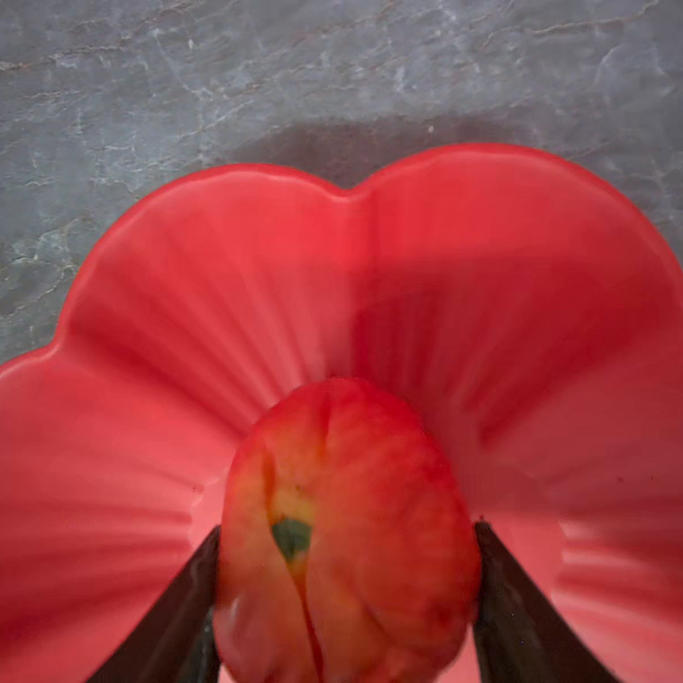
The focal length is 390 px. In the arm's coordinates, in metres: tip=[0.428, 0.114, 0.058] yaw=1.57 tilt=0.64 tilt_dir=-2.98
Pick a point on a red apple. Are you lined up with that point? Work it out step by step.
Red apple: pixel (348, 565)
Where the gripper would land if lowered vertically: (339, 551)
Error right in the picture ~ 0.005 m
Error up in the picture ~ 0.008 m, ignoring height (the point only appears below the landing spot because of the viewpoint)
Picture right, in the arm's axes = (cos(yaw), sin(yaw)) = (cos(1.57), sin(1.57)) = (0.001, 1.000)
Picture up, in the arm's axes = (-sin(yaw), cos(yaw)) = (-1.000, 0.001)
Move = error right * picture right + error up * picture up = 0.005 * (0.001, 1.000) + 0.008 * (-1.000, 0.001) = (-0.008, 0.005) m
New position = tip + move = (0.428, 0.114) + (-0.008, 0.005) = (0.420, 0.119) m
Length of the move = sqrt((-0.008)**2 + 0.005**2) = 0.009 m
Lined up (within 0.02 m)? 0.009 < 0.02, so yes
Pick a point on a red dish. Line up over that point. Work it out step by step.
Red dish: pixel (674, 459)
Where the gripper would land if lowered vertically: (339, 551)
Error right in the picture ~ 0.092 m
Error up in the picture ~ 0.019 m
Picture right, in the arm's axes = (cos(yaw), sin(yaw)) = (cos(1.57), sin(1.57)) = (0.001, 1.000)
Picture up, in the arm's axes = (-sin(yaw), cos(yaw)) = (-1.000, 0.001)
Move = error right * picture right + error up * picture up = 0.092 * (0.001, 1.000) + 0.019 * (-1.000, 0.001) = (-0.019, 0.092) m
New position = tip + move = (0.428, 0.114) + (-0.019, 0.092) = (0.409, 0.206) m
Length of the move = sqrt((-0.019)**2 + 0.092**2) = 0.094 m
Lined up before moving (within 0.02 m)? 0.094 >= 0.02, so no
